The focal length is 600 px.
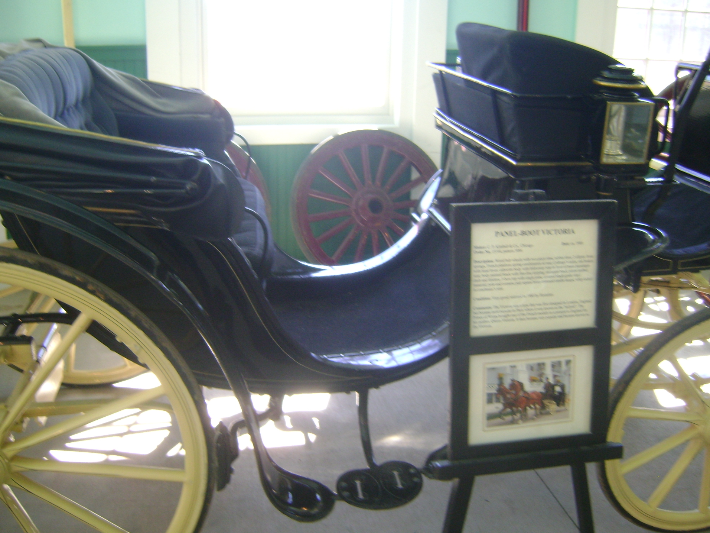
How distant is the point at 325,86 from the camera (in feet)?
11.9

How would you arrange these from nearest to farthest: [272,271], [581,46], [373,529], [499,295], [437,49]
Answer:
[499,295] → [581,46] → [373,529] → [272,271] → [437,49]

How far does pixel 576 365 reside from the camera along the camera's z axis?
4.03 ft

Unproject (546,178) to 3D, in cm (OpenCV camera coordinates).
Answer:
(47, -22, 148)

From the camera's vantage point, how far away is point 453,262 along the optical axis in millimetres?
1143

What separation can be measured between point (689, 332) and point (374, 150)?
234 centimetres

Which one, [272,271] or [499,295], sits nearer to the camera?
[499,295]

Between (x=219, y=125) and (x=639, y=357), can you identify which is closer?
(x=639, y=357)

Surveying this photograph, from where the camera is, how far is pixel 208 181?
3.88 ft

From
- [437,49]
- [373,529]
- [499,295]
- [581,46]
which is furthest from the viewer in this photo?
[437,49]

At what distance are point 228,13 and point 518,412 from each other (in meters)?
2.99

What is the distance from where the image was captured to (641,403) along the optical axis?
2271 mm

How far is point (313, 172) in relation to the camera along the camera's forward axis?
3268 millimetres

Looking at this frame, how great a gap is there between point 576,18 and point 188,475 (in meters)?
3.42

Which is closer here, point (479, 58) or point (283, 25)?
point (479, 58)

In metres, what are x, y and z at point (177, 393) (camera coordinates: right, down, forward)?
(-0.35, 0.25, 1.20)

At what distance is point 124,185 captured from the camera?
1.17m

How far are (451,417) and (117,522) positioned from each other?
103 cm

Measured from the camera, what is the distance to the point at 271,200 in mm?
3504

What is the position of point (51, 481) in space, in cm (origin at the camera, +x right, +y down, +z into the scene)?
(-90, 64, 180)

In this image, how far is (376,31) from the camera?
3.58 m

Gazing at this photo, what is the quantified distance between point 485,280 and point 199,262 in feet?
1.99

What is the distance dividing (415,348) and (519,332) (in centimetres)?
49
